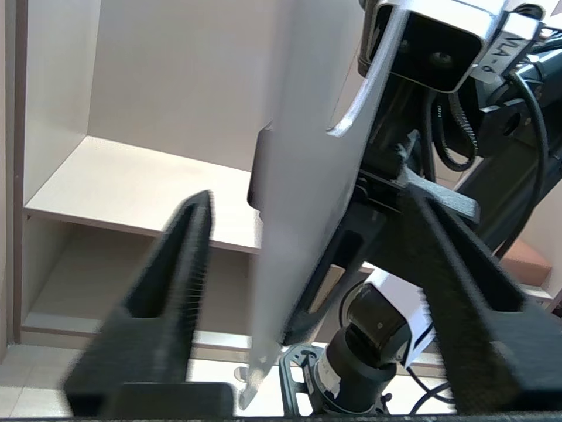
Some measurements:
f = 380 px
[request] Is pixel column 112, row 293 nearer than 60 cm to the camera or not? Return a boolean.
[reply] False
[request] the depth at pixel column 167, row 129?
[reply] 119 cm from the camera.
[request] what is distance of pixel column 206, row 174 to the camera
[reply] That's 118 cm.
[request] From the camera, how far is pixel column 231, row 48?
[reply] About 112 cm.
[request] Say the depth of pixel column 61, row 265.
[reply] That's 109 cm.
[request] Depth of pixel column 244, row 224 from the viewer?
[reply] 100 cm or so.
